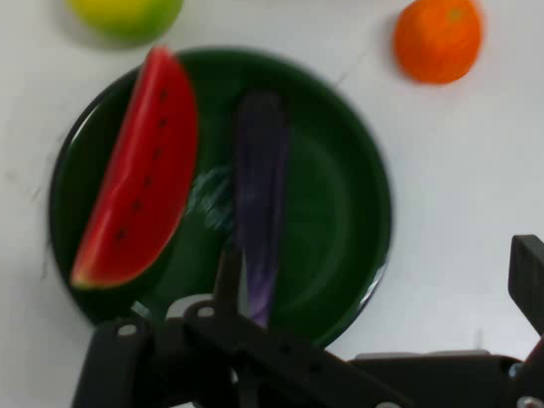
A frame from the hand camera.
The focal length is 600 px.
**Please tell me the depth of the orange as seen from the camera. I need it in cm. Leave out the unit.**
38.8

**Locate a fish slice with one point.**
can't see any fish slice

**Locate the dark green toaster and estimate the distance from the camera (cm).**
no dark green toaster in view

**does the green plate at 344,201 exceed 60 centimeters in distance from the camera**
no

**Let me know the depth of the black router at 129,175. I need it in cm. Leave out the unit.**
not visible

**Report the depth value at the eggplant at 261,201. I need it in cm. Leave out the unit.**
38.0

